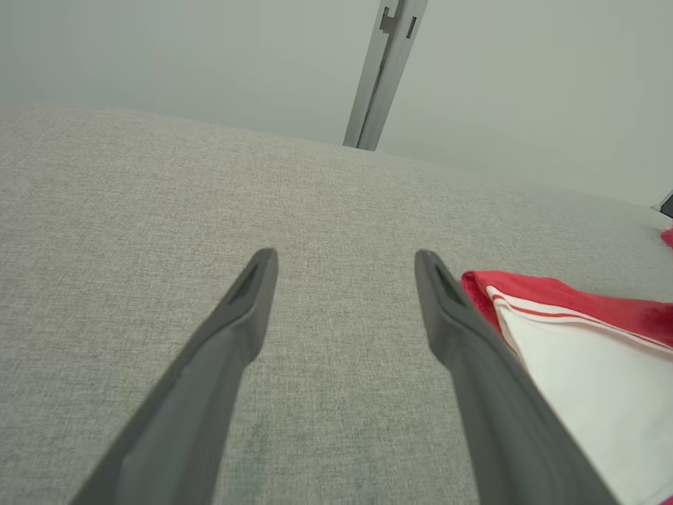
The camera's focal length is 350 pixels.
Prompt: What distance is the garment at (616, 379) from the camera at?
Response: It's 21.6 centimetres away.

Prompt: What distance is pixel (277, 24) from the camera at?
Response: It's 55.4 centimetres away.

Prompt: What distance is pixel (487, 190) from the camera at?
Response: It's 41.0 centimetres away.

Prompt: What distance is pixel (347, 164) from the camera at?
Response: It's 37.4 centimetres away.

